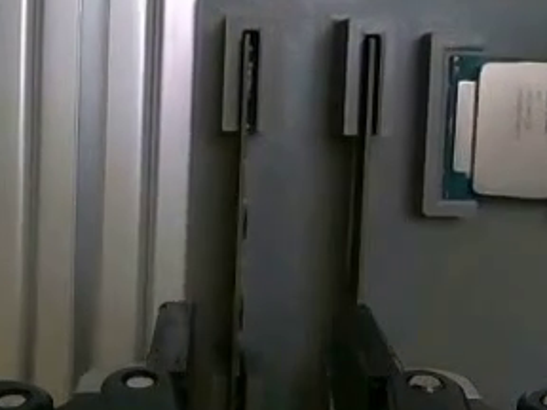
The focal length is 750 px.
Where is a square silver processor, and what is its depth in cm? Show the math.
Location: (536, 107)
Edge pixels: (534, 63), (534, 198)
Size in the image = 198 - 63 = 135 px
Actual size ≈ 4.2 cm
Depth = focal length * actual size / size in the image = 750 * 4.2 / 135 = 23.3 cm
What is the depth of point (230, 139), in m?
0.248
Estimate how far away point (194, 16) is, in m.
0.248
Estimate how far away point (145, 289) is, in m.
0.255
